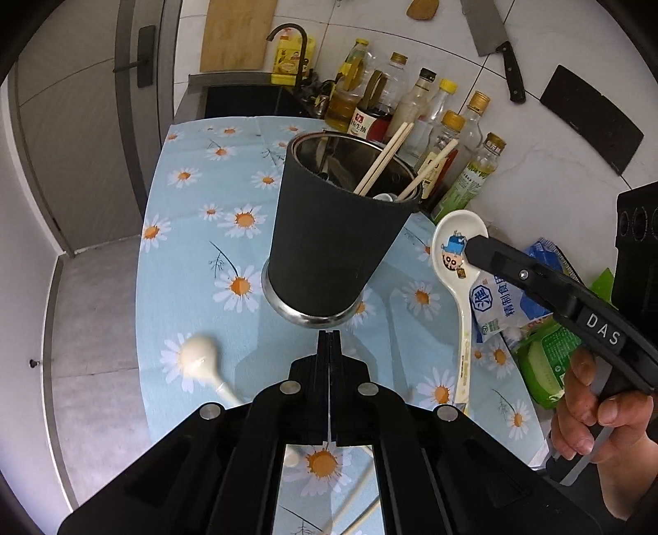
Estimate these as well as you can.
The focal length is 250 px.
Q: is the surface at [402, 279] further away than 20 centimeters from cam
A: Yep.
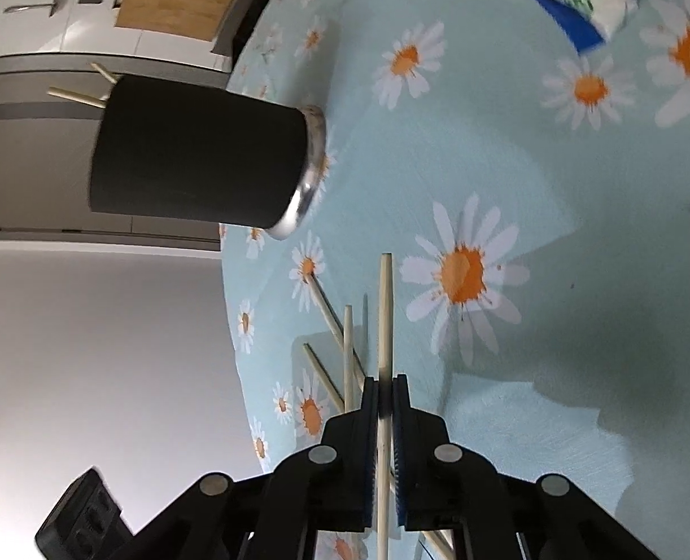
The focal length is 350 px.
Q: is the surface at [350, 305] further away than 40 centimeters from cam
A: Nope.
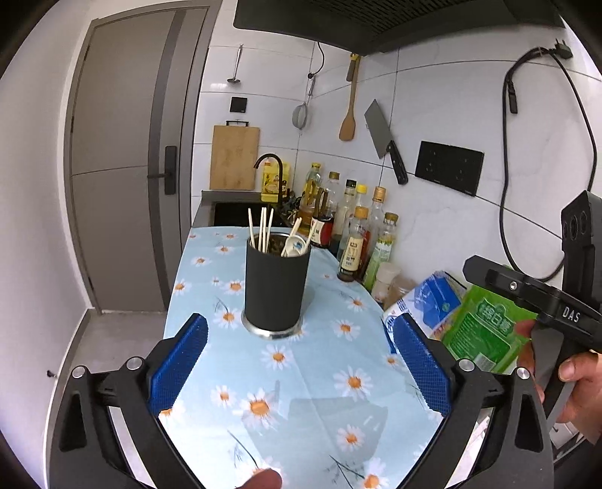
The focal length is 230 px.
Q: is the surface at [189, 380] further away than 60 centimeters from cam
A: Nope.
